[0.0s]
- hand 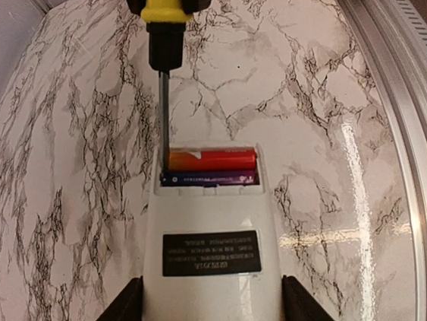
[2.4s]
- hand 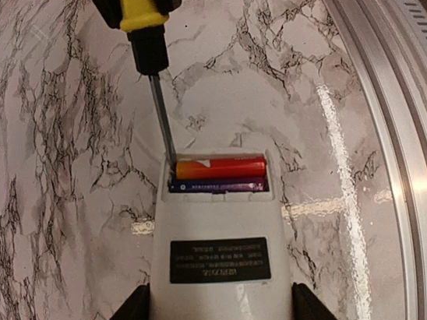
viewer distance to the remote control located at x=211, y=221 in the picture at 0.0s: 10.0 centimetres
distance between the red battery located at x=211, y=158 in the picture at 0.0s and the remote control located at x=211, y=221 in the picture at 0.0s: 3.4 centimetres
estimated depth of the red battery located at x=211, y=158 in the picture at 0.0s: 12.2 centimetres
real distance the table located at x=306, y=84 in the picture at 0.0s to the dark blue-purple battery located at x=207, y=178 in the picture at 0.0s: 19.0 centimetres
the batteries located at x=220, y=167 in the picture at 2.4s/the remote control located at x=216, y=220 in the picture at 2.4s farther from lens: The batteries
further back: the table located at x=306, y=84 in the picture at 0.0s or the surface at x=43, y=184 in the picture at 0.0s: The surface at x=43, y=184 in the picture at 0.0s
